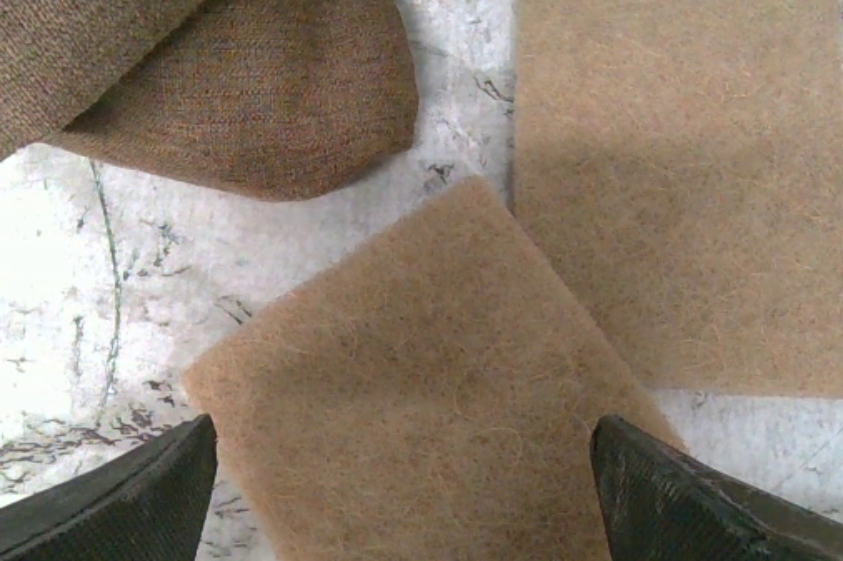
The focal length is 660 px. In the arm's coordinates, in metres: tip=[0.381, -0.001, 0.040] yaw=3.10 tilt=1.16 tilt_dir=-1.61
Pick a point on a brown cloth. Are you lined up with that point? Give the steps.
Brown cloth: at (407, 407)
Spot straight below the gripper: (391, 449)
Offset right in the picture ≈ 0.004 m
Offset up in the picture ≈ 0.011 m
Picture right, in the arm's axes = (cos(yaw), sin(yaw)) = (cos(3.10), sin(3.10)) = (-0.999, 0.042)
Picture up, in the arm's axes = (-sin(yaw), cos(yaw)) = (-0.042, -0.999)
Move = offset right × picture right + offset up × picture up = 0.004 × (-0.999, 0.042) + 0.011 × (-0.042, -0.999) = (-0.004, -0.011) m
New position = tip + move = (0.381, -0.001) + (-0.004, -0.011) = (0.377, -0.012) m
Distance to move = √((-0.004)² + (-0.011)²) = 0.012 m
Lined up (within 0.02 m)? 0.012 < 0.02, so yes
